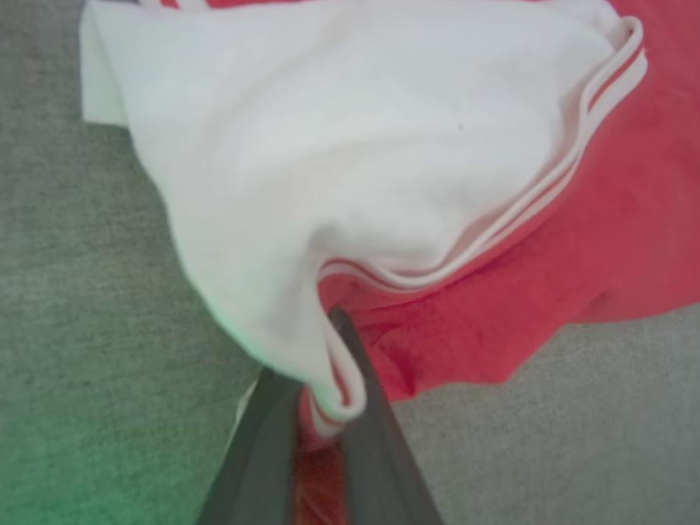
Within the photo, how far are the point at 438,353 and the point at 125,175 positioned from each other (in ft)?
0.267

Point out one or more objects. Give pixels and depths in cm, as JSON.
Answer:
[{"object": "garment", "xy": [681, 181], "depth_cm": 14.2}]

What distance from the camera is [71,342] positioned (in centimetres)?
6.9

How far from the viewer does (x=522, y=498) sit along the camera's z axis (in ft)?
0.375

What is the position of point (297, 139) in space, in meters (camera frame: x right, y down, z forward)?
(-0.012, -0.027, 0.083)

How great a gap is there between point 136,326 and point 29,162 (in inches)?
1.53

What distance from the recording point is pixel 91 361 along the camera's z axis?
7.0 centimetres

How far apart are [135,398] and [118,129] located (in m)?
0.056

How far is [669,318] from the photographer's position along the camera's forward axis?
14.4 centimetres

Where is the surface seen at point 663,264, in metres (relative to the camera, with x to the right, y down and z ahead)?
(0.108, 0.000, 0.135)

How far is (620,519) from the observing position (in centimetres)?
13.4

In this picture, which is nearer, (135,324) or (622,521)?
(135,324)

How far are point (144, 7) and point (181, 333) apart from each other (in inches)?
2.82

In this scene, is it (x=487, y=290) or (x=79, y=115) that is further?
(x=487, y=290)

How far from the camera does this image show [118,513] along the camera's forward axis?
71 millimetres

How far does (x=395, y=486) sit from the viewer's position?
0.182 feet

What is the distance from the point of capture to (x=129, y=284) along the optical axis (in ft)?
0.242

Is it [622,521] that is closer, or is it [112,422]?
[112,422]
